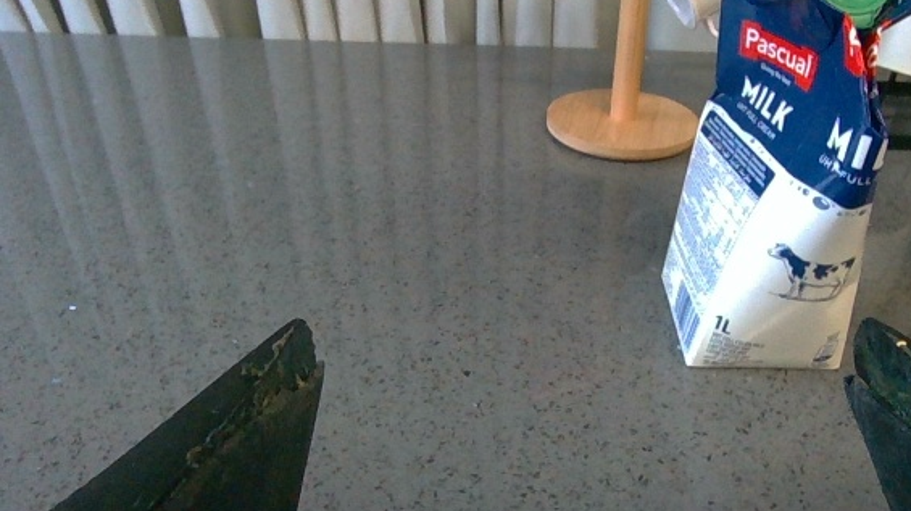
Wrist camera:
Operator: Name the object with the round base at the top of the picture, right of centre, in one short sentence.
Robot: It is a wooden stand with an upright post.
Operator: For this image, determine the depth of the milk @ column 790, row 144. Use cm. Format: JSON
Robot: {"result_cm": 25.0}
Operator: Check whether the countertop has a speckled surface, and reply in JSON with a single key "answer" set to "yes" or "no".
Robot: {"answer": "yes"}
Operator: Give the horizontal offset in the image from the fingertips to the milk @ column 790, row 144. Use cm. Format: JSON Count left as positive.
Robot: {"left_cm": -9.8}
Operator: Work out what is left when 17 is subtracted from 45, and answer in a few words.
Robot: 28 is left
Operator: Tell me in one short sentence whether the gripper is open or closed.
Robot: The gripper is open.
